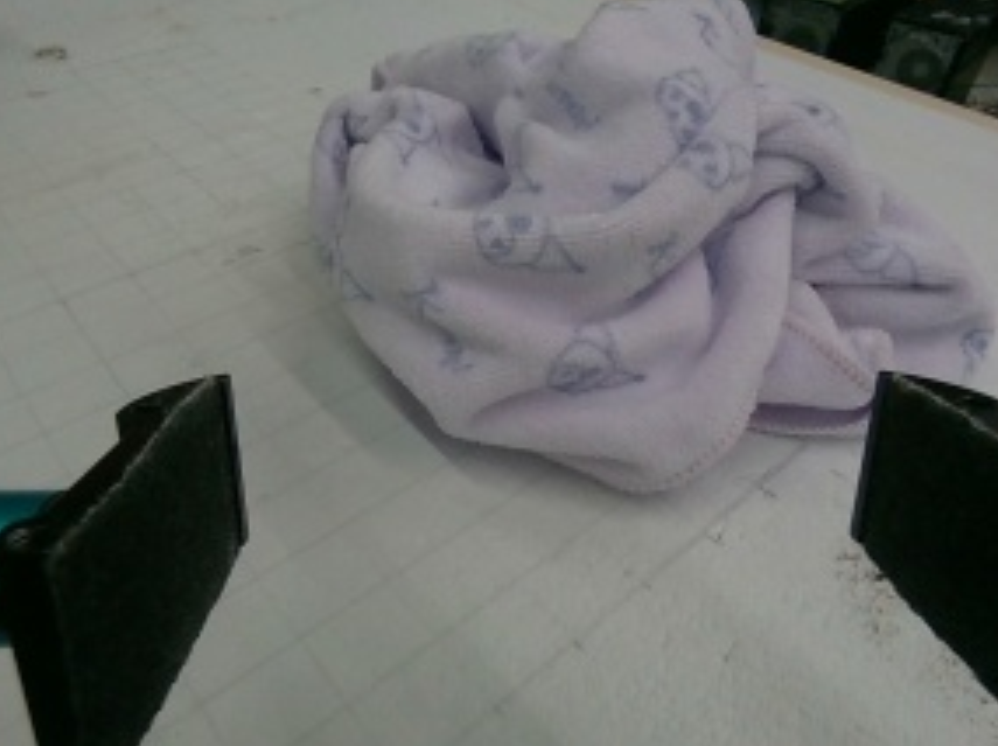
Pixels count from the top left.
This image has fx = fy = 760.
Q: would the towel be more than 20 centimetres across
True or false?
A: false
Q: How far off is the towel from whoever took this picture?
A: 17.6 centimetres
